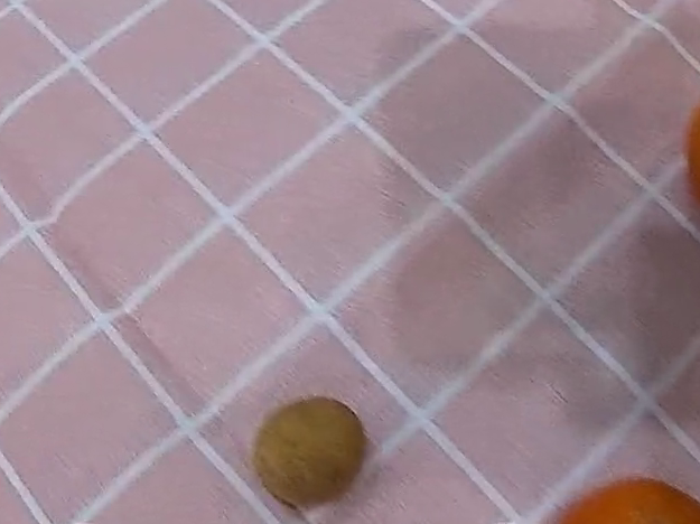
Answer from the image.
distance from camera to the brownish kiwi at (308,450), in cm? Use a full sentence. The brownish kiwi at (308,450) has a depth from the camera of 19.0 cm.
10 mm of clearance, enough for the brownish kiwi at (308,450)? No.
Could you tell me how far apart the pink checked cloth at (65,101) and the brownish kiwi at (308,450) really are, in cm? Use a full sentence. The estimated distance from the brownish kiwi at (308,450) to the pink checked cloth at (65,101) is 13.8 cm.
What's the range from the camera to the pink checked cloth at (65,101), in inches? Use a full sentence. Seen from the camera, the pink checked cloth at (65,101) lies at a depth of 9.8 in.
